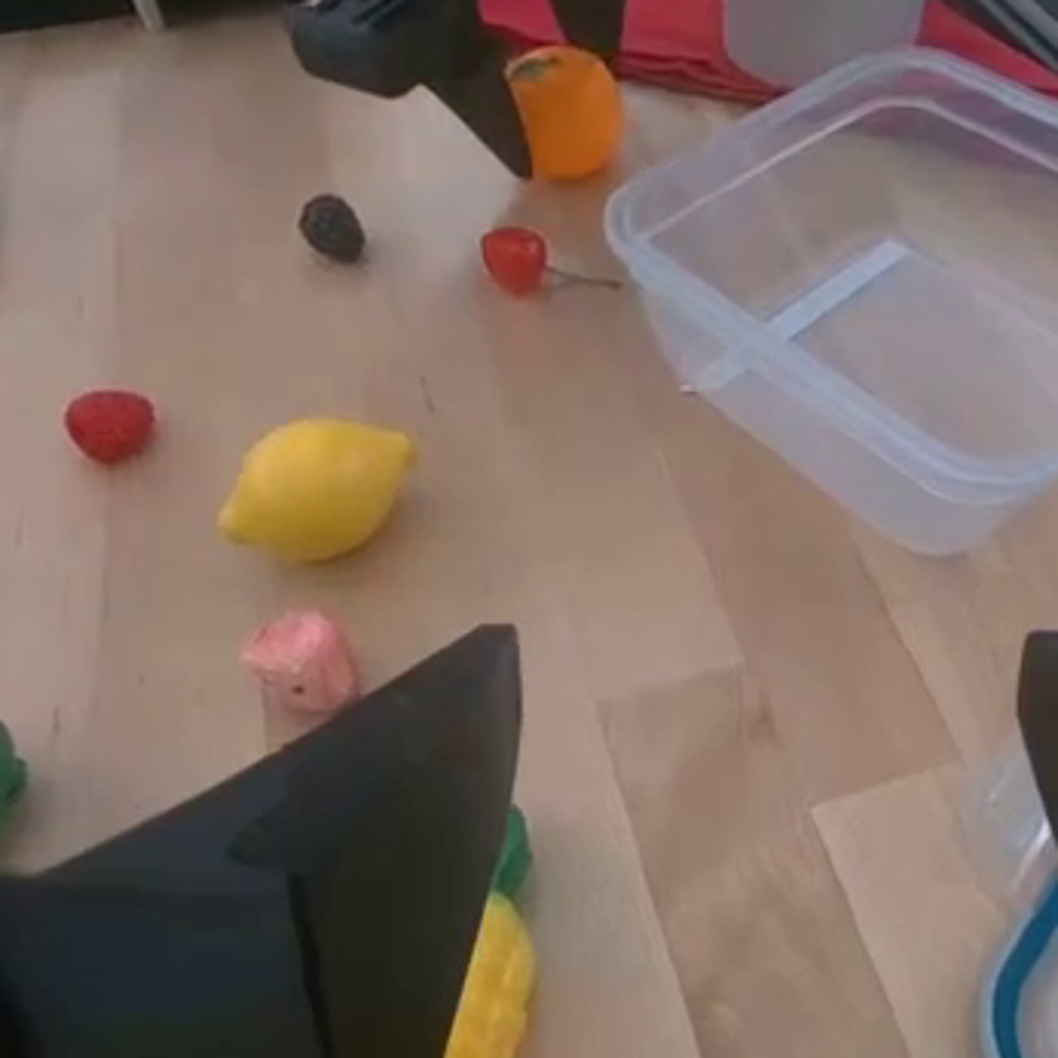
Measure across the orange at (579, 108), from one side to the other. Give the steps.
True span ≈ 4.4 cm
Edges: (525, 124), (622, 97)
Apparent span = √((622 − 525)² + (124 − 97)²) = 101 px
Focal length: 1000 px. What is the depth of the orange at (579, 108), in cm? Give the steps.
Depth = focal length × true span / apparent span = 1000 × 4.4 / 101 = 43.6 cm
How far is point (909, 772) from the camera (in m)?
0.28
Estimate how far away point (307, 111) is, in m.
0.49
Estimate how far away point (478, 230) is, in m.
0.43
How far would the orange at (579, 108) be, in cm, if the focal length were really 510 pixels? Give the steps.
Depth = focal length × true span / apparent span = 510 × 4.4 / 101 = 22.2 cm
